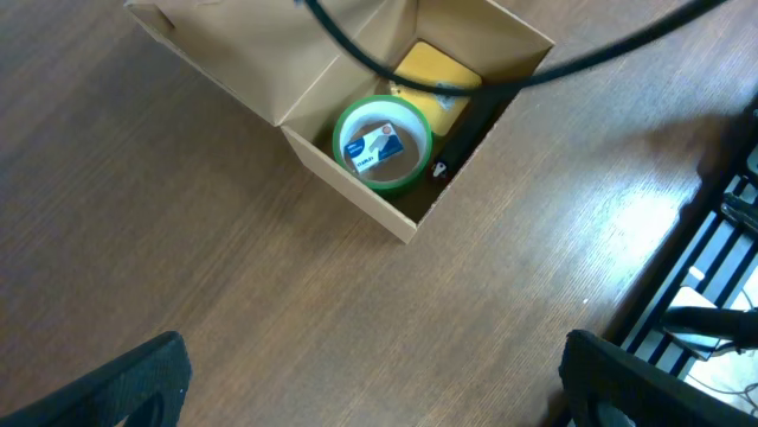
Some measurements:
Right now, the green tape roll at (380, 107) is 0.300 m from the gripper tips.
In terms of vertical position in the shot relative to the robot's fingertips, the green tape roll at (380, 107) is further up.
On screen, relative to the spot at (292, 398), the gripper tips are higher.
